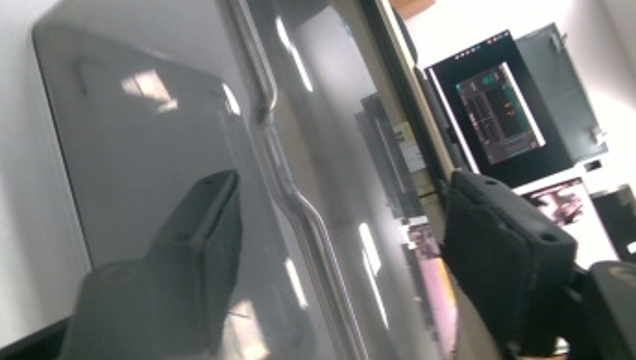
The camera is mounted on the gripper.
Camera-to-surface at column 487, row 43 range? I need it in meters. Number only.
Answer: 1.64
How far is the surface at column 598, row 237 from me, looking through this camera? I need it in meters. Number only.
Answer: 1.48
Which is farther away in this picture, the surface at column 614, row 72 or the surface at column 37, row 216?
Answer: surface at column 614, row 72
